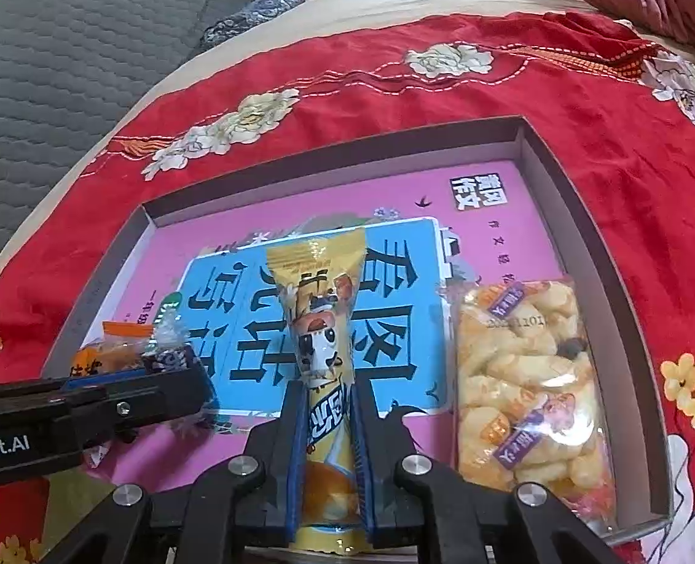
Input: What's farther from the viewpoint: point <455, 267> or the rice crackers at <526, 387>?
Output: point <455, 267>
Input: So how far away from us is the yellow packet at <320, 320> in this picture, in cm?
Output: about 11.7 cm
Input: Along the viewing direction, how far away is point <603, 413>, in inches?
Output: about 4.3 in
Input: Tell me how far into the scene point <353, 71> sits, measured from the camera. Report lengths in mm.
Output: about 370 mm
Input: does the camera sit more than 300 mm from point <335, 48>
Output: yep
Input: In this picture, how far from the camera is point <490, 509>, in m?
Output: about 0.064 m
